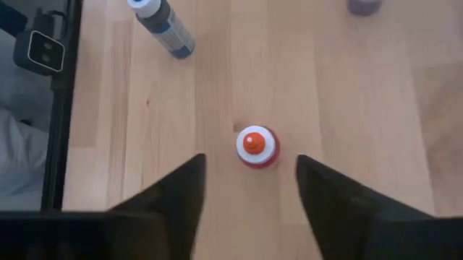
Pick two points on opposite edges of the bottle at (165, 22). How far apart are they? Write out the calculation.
True span ≈ 3.1 cm
Edges: (151, 33), (175, 16)
Span in the image = √((175 − 151)² + (33 − 16)²) = 29 px
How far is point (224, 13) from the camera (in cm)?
30.1
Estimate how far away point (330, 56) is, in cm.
26.0
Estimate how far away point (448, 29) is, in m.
0.237
